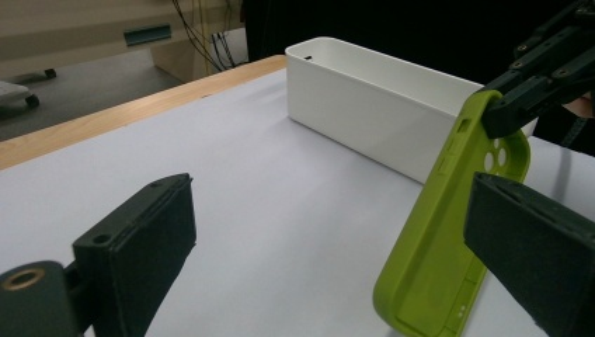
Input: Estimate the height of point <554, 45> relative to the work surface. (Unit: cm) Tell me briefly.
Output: It's 17.0 cm up.
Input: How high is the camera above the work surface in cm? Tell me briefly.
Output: It's 22.7 cm up.
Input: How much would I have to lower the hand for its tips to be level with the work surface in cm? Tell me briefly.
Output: The drop is 14.8 cm.
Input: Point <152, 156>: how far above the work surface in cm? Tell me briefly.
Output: Its height is 0.0 cm.
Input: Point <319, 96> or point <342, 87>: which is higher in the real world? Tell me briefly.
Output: Point <342, 87> is higher.
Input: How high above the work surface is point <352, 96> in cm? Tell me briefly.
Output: It's 7.3 cm up.
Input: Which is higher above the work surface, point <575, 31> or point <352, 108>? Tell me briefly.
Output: Point <575, 31> is higher.
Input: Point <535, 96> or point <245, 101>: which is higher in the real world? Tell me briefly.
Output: Point <535, 96> is higher.
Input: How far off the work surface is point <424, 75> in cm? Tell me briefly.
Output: It's 8.6 cm up.
